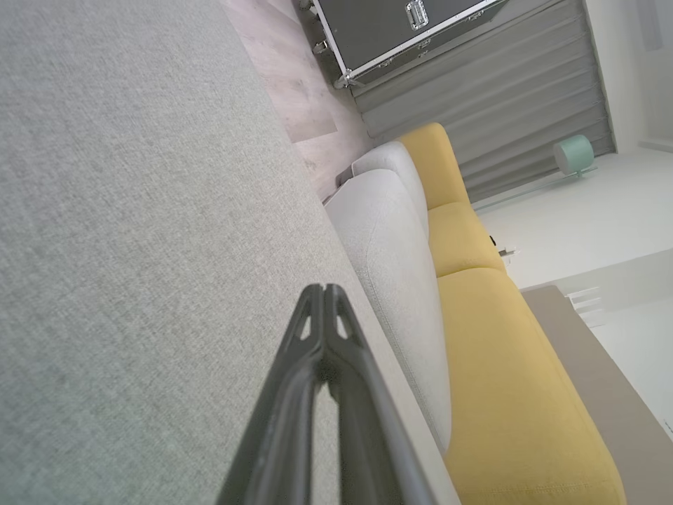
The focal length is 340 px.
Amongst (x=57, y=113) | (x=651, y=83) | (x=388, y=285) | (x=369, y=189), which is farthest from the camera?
(x=651, y=83)

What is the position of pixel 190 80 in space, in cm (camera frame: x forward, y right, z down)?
(22.4, -9.6, -11.3)

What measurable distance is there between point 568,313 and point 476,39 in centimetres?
261.5

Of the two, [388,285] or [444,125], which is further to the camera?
[444,125]

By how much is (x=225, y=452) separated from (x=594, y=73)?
4040mm

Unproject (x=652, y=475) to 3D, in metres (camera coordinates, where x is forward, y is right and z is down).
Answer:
(0.893, 0.864, 0.607)

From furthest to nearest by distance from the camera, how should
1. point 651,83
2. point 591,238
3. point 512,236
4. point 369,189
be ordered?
1. point 651,83
2. point 512,236
3. point 591,238
4. point 369,189

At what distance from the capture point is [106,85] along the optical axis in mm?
157

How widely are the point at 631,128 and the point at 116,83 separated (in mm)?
4117

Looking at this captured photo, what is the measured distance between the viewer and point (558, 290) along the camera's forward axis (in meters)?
1.81

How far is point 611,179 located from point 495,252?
1.61 metres

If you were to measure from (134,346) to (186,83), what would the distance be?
17.2cm

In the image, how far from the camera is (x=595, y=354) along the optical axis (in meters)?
1.34

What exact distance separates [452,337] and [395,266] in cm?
65.1

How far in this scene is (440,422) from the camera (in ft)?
2.51

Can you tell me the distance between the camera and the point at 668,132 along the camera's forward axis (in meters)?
2.84

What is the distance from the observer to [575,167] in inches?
111.54

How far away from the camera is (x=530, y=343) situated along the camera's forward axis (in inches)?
43.93

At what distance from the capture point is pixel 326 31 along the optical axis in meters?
2.27

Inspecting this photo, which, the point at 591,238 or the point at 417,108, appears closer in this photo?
the point at 591,238

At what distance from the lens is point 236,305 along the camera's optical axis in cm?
18.6

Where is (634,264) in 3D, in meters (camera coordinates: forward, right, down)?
(1.749, 1.505, 0.059)

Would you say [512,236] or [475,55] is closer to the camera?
[512,236]
